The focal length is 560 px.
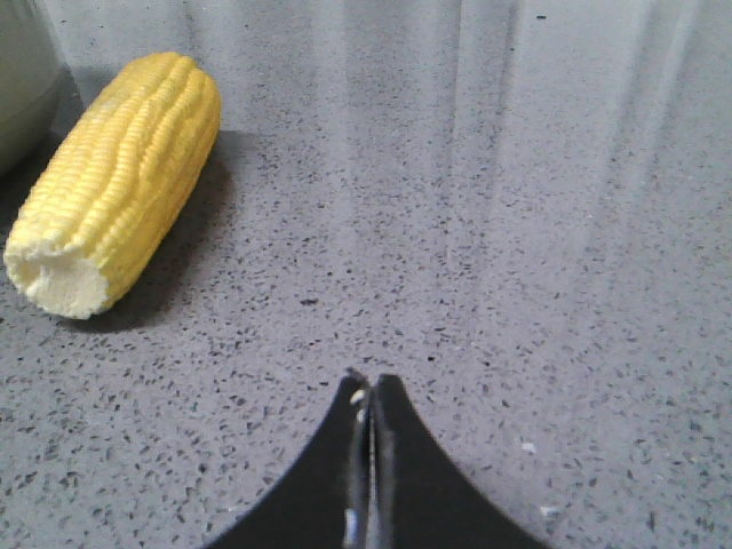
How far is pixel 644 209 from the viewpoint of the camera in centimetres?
25.1

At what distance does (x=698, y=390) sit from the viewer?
0.17m

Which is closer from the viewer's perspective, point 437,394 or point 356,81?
point 437,394

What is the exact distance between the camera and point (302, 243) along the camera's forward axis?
0.23 m

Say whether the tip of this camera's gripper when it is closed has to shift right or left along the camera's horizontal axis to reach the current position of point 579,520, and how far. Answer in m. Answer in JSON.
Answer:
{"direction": "right", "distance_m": 0.051}

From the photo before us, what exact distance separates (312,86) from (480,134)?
0.419 ft

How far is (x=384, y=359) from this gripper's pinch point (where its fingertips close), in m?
0.06

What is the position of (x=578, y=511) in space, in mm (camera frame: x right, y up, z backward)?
(52, -62, -141)

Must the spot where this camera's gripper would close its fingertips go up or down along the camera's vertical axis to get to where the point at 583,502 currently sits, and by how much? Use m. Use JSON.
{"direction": "down", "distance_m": 0.029}

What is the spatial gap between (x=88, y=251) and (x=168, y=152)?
6.1 cm

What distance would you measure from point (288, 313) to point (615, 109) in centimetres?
25.5

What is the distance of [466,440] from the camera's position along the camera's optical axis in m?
0.16

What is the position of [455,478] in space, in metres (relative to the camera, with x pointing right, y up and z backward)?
(0.011, -0.029, -0.076)

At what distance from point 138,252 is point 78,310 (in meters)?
0.03

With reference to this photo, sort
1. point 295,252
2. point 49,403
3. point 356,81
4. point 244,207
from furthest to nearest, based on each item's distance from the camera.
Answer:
point 356,81 → point 244,207 → point 295,252 → point 49,403

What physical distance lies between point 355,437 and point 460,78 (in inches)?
13.57

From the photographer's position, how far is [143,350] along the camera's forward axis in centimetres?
18.5

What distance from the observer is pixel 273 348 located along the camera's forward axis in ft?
0.61

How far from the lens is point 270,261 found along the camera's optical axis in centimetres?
22.2

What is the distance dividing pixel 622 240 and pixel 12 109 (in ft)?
0.86

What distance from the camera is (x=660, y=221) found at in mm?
244

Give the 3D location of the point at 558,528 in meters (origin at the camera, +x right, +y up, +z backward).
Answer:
(0.046, -0.065, -0.137)

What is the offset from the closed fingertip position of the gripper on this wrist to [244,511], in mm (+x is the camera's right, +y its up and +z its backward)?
(-32, -31, -24)

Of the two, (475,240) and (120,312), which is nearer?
(120,312)

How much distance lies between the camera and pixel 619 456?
0.15m

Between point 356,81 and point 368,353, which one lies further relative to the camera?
point 356,81

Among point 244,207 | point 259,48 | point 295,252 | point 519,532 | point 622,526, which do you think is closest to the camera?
point 519,532
